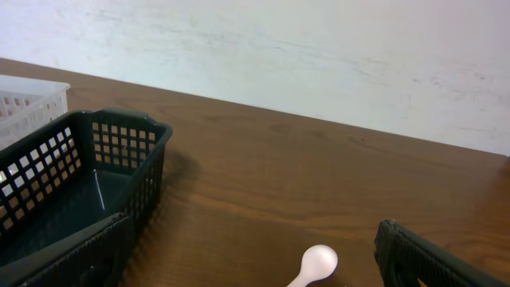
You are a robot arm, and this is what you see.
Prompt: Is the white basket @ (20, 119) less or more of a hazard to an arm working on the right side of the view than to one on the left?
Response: less

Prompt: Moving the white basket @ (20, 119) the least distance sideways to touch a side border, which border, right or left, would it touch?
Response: left

